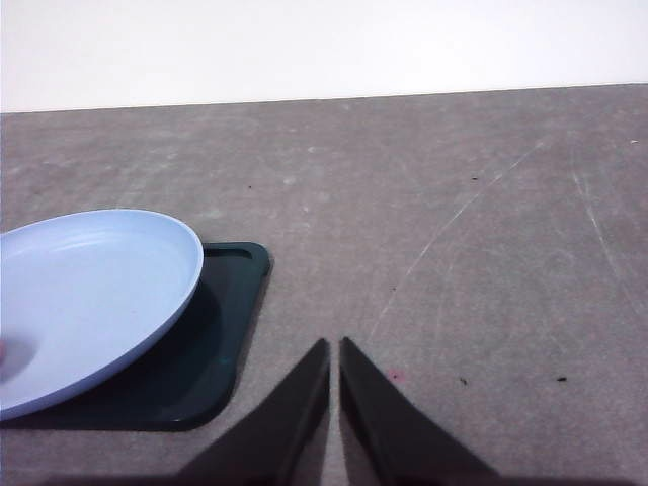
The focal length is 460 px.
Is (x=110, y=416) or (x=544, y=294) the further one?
(x=544, y=294)

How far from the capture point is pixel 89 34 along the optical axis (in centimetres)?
68.2

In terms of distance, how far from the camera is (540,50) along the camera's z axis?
660mm

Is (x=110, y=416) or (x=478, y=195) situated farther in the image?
(x=478, y=195)

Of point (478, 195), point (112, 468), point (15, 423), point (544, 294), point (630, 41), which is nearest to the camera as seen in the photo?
point (112, 468)

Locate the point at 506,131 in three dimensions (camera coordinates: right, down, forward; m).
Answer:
(0.213, -0.136, 0.563)

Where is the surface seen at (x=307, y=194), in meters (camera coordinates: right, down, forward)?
(-0.025, -0.047, 0.453)

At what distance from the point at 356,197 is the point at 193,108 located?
1.302ft

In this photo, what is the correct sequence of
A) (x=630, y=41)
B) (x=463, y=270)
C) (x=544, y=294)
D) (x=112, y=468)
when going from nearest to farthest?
(x=112, y=468)
(x=544, y=294)
(x=463, y=270)
(x=630, y=41)

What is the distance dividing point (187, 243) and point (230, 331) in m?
0.081

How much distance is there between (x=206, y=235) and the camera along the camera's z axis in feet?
1.314

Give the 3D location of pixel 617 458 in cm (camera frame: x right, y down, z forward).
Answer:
(13.3, 10.1, 21.4)

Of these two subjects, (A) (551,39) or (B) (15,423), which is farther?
(A) (551,39)

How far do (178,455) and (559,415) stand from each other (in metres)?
0.193

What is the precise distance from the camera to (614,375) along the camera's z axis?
0.253 metres

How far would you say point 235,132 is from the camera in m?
0.614

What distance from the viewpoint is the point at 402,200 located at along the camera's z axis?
43.2 centimetres

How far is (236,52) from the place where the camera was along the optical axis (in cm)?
68.5

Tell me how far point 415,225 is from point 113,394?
25.8cm

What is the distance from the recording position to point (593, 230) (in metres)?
0.372

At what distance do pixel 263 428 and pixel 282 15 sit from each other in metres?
0.680

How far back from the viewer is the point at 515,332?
0.284m

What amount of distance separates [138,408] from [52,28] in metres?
0.670
